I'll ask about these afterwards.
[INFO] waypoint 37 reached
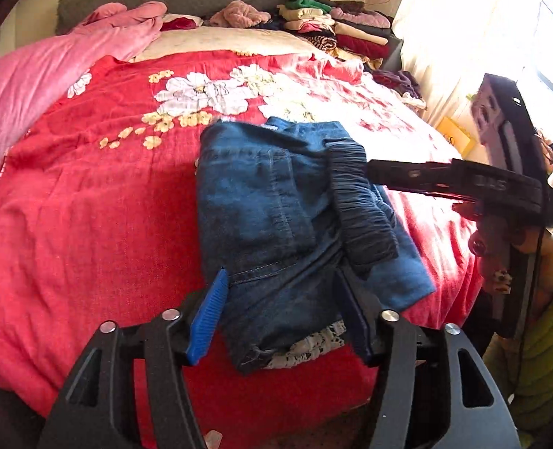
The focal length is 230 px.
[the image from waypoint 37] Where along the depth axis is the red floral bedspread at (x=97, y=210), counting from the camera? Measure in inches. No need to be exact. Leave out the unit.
6
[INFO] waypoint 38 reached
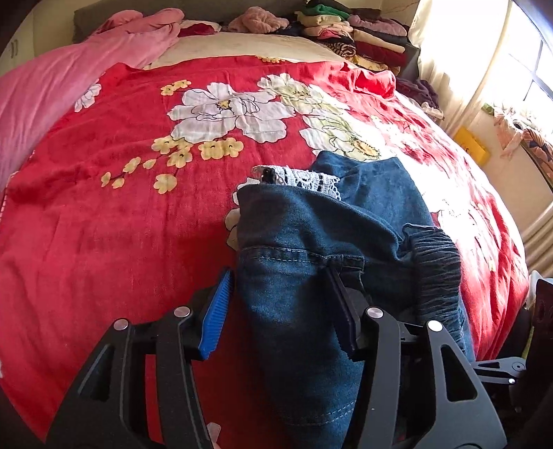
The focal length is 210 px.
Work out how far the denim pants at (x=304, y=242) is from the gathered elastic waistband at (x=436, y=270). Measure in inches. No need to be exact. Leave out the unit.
3
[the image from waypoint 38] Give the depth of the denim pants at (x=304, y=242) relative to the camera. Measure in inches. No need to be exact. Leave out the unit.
4
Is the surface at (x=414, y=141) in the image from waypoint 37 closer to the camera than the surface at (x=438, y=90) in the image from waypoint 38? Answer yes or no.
Yes.
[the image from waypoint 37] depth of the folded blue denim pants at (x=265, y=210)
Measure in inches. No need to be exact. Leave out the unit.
6
